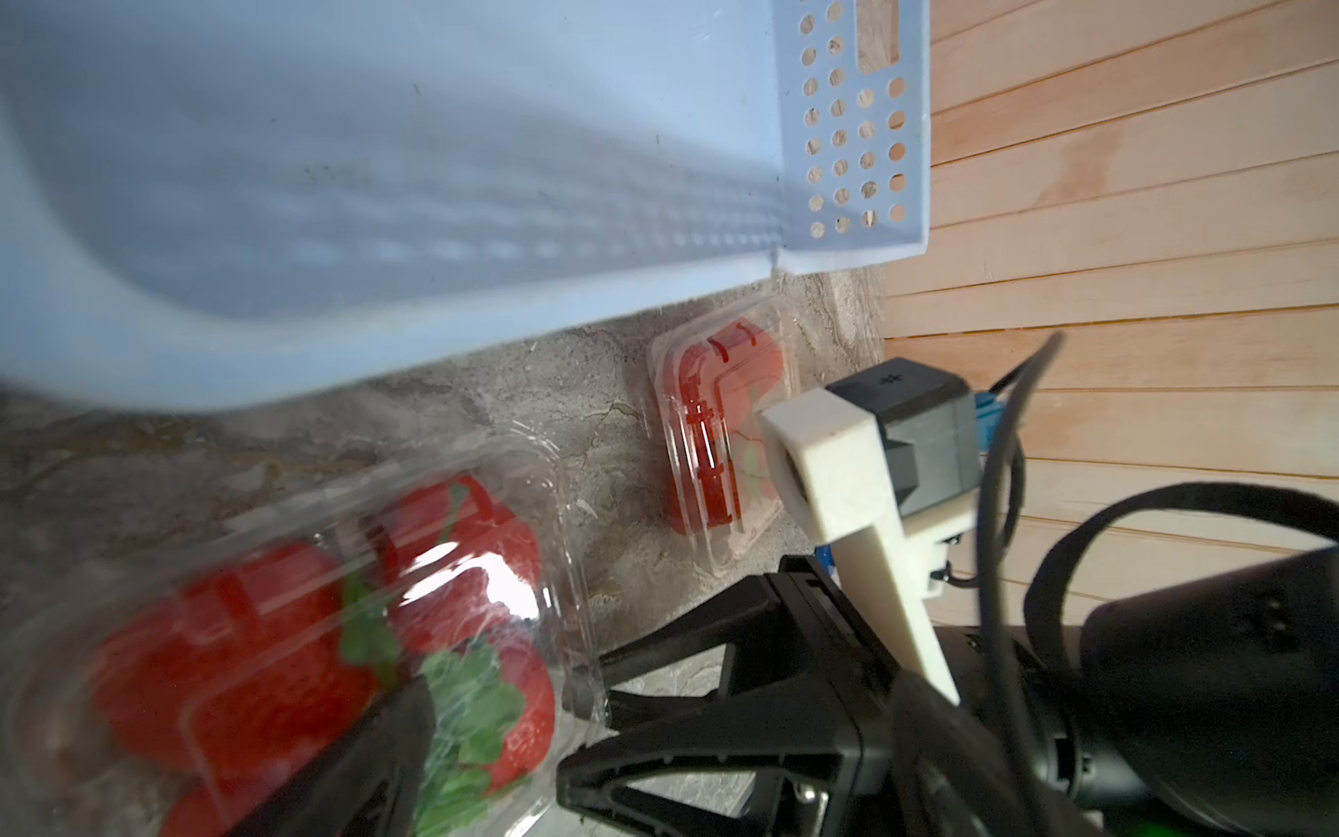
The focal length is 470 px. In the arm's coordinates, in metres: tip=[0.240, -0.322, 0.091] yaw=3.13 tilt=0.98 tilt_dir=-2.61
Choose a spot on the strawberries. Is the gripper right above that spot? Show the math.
Strawberries: pixel (239, 653)
Going straight down, the gripper lands at: (527, 633)
Offset right in the image ≈ -0.055 m
Offset up in the image ≈ 0.013 m, ignoring height (the point only appears below the landing spot because of the viewpoint)
Image right, in the arm's axes = (cos(yaw), sin(yaw)) = (cos(3.13), sin(3.13)) = (-1.000, 0.012)
Image up, in the arm's axes = (-sin(yaw), cos(yaw)) = (-0.012, -1.000)
Move = offset right * image right + offset up * image up = -0.055 * (-1.000, 0.012) + 0.013 * (-0.012, -1.000) = (0.055, -0.014) m
New position = tip + move = (0.240, -0.322) + (0.055, -0.014) = (0.295, -0.336) m
Length of the move = sqrt(0.055^2 + (-0.014)^2) = 0.057 m
Lined up (within 0.02 m)? 0.057 >= 0.02, so no
